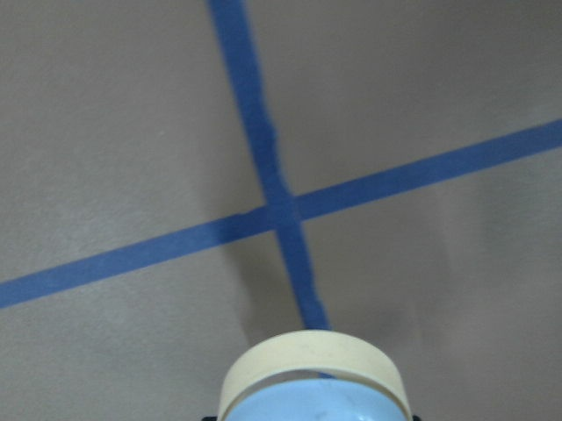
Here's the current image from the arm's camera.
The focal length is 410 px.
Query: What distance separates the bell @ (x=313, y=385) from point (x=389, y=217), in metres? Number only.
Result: 0.076
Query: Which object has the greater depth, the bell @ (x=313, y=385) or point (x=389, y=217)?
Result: point (x=389, y=217)
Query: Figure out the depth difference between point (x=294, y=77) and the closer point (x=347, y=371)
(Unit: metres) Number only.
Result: 0.025
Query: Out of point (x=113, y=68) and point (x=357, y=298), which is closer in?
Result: point (x=113, y=68)
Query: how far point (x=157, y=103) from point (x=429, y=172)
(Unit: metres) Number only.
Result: 0.107
